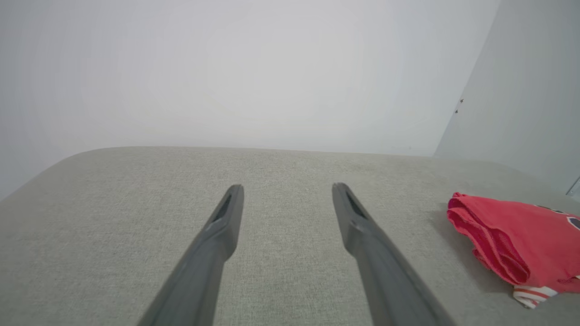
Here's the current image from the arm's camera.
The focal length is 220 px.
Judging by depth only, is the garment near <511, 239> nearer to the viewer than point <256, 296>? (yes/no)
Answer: No
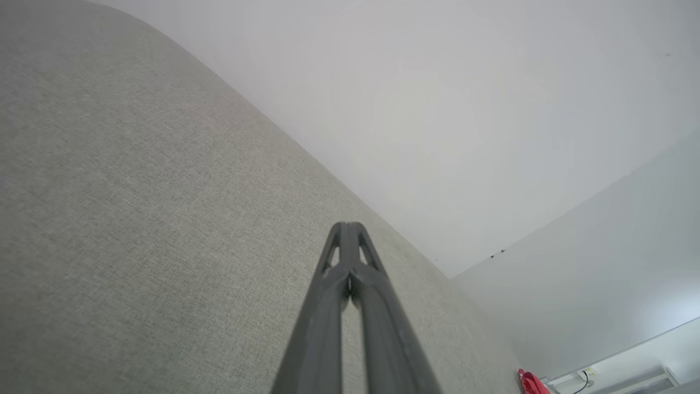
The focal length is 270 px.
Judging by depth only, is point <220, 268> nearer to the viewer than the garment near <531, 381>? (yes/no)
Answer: Yes
